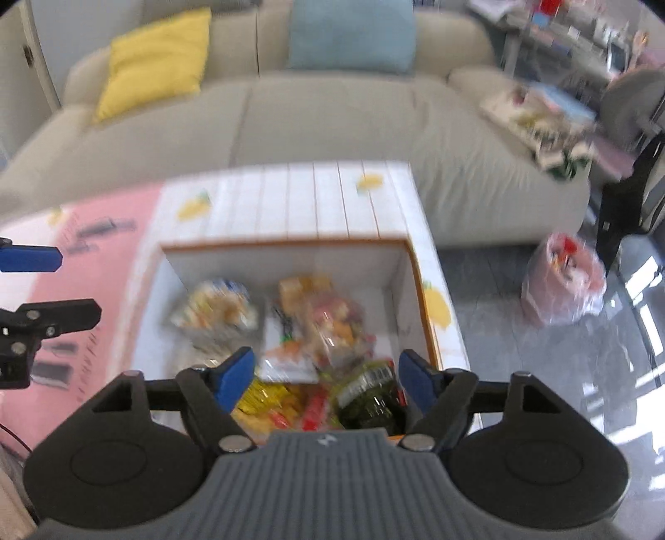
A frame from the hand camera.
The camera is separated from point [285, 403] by 31 cm.
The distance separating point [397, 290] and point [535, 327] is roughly 72 cm.
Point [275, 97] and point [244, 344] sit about 73 cm from each other.
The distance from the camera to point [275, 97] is 78 cm.
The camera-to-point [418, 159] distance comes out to 64 cm.
